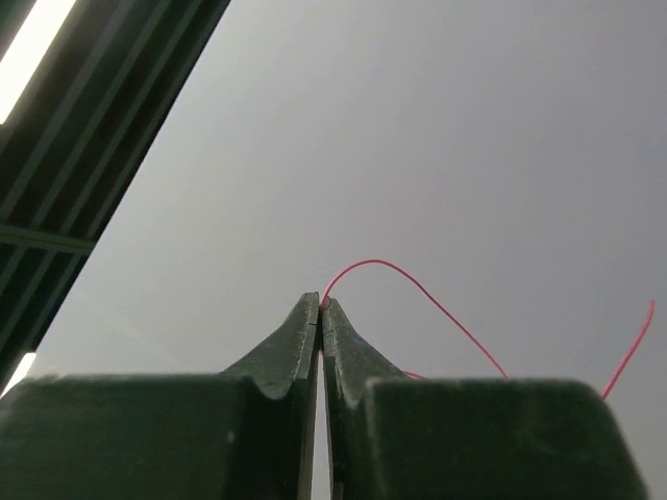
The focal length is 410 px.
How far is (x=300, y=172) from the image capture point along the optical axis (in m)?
0.558

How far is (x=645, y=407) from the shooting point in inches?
17.19

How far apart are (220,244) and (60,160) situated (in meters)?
1.491

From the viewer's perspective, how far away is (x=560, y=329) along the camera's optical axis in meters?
0.464

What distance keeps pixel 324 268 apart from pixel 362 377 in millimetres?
459

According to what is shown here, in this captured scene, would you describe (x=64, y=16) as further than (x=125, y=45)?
No

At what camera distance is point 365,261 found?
1.701 feet

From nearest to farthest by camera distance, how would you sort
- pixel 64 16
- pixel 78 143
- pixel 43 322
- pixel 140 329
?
pixel 140 329 < pixel 64 16 < pixel 78 143 < pixel 43 322

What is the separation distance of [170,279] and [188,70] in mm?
1809

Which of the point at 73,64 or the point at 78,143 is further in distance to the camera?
the point at 78,143

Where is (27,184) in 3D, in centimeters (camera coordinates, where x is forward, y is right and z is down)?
(158.5, -116.8, -27.1)

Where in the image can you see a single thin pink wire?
(430, 298)

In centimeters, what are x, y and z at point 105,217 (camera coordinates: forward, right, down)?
(198.7, -107.4, -17.9)

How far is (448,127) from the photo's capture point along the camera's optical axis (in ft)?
1.712

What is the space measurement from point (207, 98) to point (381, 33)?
0.268m

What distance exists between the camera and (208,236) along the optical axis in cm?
57.8

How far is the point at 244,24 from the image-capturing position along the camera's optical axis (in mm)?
611

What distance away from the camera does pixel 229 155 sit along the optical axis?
586mm
